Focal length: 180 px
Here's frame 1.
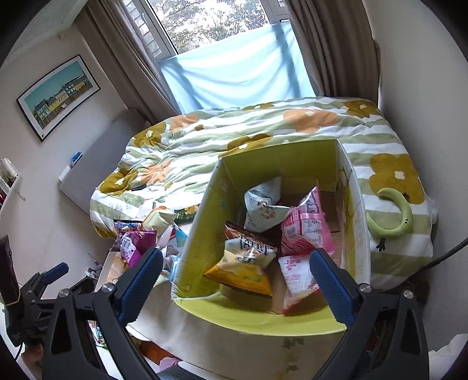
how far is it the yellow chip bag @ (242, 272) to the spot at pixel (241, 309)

Estimated: 0.075m.

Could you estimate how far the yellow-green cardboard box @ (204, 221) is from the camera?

0.314m, roughly.

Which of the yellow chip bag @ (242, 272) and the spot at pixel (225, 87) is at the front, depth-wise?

the yellow chip bag @ (242, 272)

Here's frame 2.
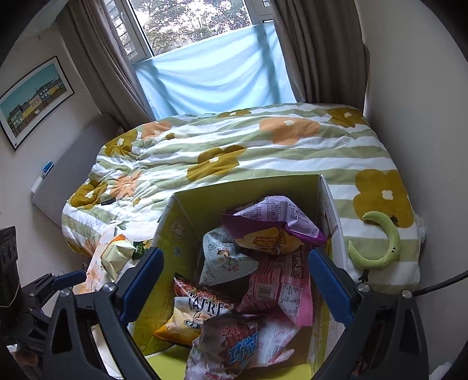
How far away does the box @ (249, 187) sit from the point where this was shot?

0.279m from the camera.

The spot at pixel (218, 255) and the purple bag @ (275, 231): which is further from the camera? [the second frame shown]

The spot at pixel (218, 255) is the more distant one.

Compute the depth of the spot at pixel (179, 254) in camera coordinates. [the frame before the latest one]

0.299m from the camera.

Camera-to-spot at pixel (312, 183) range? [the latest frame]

About 0.245m from the camera.

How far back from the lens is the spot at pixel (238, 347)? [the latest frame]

0.141m or so.

